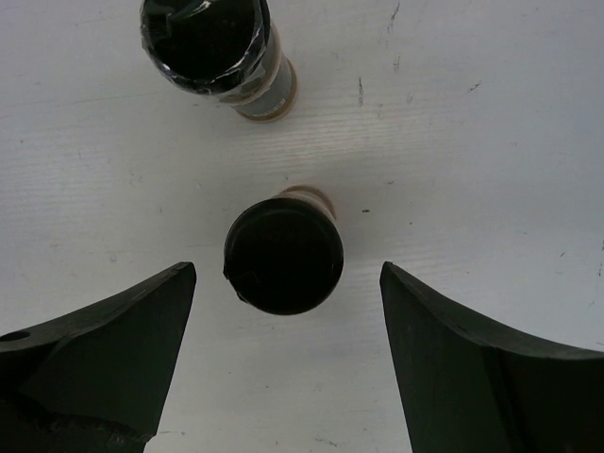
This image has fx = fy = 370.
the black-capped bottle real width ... 4 cm.
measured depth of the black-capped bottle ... 12 cm.
